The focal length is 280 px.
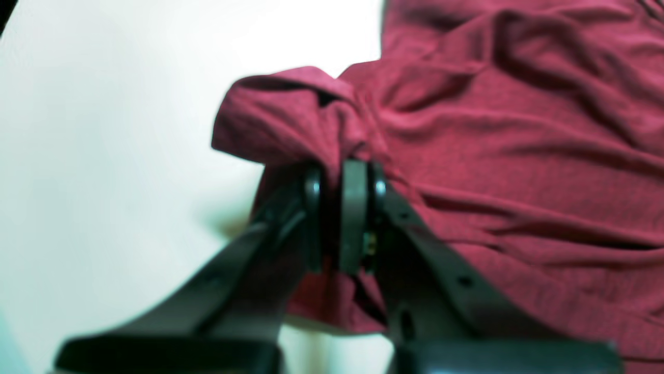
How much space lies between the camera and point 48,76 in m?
0.16

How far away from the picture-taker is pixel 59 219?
15.0cm

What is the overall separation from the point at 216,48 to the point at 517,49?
0.603ft

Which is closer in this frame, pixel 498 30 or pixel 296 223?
pixel 296 223

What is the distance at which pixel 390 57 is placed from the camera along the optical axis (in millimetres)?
166

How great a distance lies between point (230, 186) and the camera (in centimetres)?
16.0

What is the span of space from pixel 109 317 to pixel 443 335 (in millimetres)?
169

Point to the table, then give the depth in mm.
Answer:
[104, 130], 159 mm

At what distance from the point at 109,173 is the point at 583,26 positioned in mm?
299

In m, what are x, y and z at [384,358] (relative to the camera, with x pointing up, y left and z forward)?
(-0.090, -0.025, 0.150)

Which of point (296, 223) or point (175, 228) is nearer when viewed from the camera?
point (296, 223)

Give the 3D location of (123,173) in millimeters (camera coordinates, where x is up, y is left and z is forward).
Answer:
(9, 120, 157)

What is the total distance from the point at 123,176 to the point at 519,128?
0.23m

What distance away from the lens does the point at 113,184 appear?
156 mm

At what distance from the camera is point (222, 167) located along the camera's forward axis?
0.16 meters

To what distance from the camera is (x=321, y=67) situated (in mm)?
176

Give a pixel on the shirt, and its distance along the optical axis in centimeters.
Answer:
[290, 114], 10.7 centimeters

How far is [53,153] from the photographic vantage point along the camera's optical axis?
0.15 metres

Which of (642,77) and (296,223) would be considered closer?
(296,223)
